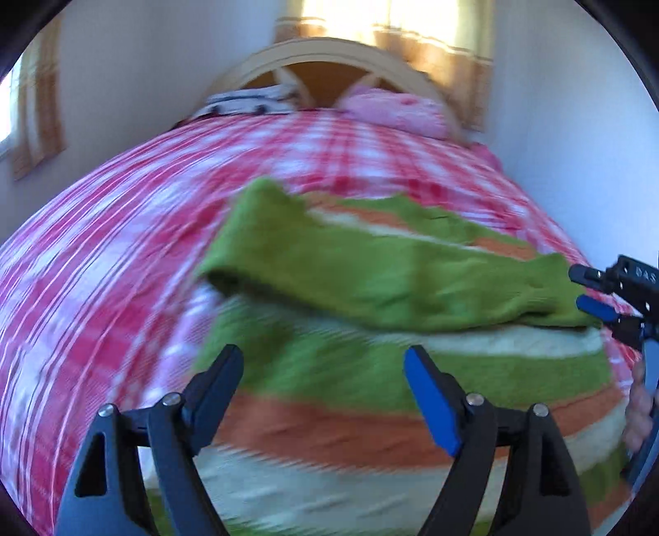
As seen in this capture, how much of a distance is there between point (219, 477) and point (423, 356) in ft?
0.38

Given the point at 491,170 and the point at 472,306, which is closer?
the point at 472,306

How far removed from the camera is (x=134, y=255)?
22.8 cm

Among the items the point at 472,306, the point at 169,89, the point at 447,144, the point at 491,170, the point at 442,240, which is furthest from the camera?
the point at 169,89

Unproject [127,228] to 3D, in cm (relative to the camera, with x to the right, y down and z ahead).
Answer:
(-27.1, -7.3, 26.7)

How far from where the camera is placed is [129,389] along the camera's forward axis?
0.416 ft

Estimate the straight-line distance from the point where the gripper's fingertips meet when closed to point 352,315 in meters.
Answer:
0.05

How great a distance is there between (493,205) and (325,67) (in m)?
1.48

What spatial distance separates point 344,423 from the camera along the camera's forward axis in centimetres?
11.9

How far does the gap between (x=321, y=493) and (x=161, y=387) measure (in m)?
0.12

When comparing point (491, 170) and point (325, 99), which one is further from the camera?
point (325, 99)

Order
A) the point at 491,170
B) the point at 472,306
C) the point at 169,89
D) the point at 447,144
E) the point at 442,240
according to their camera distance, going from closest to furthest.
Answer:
the point at 472,306 < the point at 442,240 < the point at 491,170 < the point at 447,144 < the point at 169,89

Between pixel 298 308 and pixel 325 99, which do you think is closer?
pixel 298 308

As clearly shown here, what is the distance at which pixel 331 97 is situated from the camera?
4.315 ft

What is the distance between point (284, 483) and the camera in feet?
0.30

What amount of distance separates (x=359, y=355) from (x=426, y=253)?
0.13 m

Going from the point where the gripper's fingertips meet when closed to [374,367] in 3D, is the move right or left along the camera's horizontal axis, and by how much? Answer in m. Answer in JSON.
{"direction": "right", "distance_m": 0.032}

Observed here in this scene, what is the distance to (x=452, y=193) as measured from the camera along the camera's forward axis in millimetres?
399

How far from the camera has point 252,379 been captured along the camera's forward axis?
0.13m

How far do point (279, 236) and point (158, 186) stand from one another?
0.34 metres

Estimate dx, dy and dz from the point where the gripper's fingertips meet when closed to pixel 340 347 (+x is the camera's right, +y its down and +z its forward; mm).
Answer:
(12, 7, 25)

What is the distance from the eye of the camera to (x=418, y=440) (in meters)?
0.11

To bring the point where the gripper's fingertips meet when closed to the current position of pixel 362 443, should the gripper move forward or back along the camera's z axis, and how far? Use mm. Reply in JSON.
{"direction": "back", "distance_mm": 20}

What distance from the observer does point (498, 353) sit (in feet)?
0.51

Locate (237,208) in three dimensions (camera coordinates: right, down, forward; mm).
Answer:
(-80, -68, 219)

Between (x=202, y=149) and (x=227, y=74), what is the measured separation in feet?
4.22

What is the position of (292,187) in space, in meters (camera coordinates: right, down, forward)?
(-0.045, -0.141, 0.358)
